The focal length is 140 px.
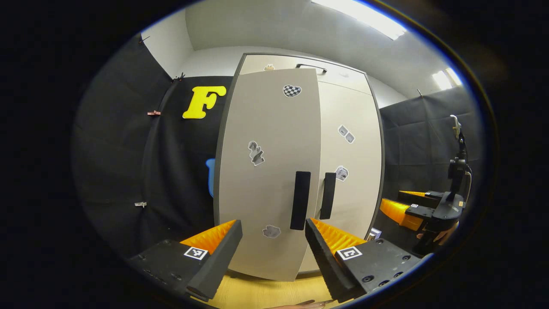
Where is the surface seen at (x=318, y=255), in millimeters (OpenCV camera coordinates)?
(37, 91, 79)

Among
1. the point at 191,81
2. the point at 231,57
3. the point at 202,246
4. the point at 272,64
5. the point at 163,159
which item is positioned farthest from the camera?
the point at 231,57

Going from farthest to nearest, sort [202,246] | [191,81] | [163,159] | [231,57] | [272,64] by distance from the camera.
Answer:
[231,57] > [191,81] > [163,159] > [272,64] > [202,246]

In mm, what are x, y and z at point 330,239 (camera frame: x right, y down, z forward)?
(49, 80, 90)

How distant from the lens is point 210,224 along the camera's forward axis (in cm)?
76.6

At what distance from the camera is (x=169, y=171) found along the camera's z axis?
2.388 ft

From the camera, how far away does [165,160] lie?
0.725 m

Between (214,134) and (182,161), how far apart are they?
305 mm

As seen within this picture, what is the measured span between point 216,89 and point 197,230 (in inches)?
47.53

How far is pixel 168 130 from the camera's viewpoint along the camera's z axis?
2.465 ft

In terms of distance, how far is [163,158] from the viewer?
719mm

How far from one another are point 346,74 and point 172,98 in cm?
117.8

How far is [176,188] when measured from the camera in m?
0.735

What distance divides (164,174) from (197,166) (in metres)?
0.267

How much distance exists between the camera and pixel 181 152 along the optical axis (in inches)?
30.45

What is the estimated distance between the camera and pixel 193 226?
728 millimetres

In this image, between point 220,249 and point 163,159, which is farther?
point 163,159

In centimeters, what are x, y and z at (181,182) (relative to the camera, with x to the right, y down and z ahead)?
(-61.4, 19.2, 75.1)

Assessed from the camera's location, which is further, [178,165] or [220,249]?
[178,165]

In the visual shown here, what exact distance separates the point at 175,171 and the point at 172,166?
1.58 inches

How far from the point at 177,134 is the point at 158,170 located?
1.043 feet

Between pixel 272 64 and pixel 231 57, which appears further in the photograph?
pixel 231 57

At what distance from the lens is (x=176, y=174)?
0.745 m
